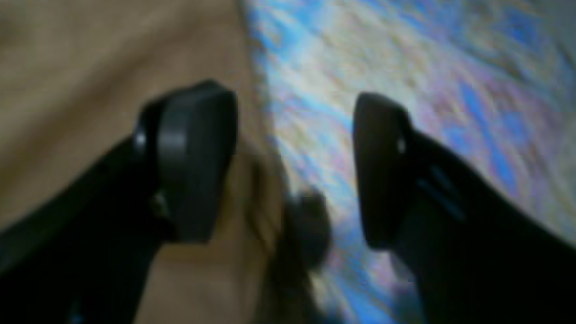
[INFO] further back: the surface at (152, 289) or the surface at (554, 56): The surface at (554, 56)
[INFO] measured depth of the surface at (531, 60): 10.4 inches
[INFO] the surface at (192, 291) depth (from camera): 8.0 inches
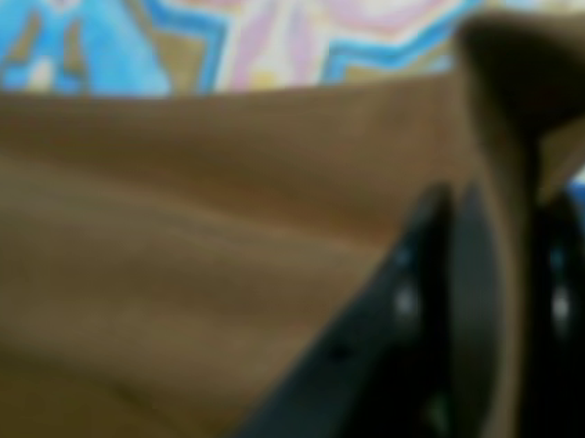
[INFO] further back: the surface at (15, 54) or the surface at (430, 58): The surface at (15, 54)
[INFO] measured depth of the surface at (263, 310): 6.6 inches
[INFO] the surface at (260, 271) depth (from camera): 6.6 inches
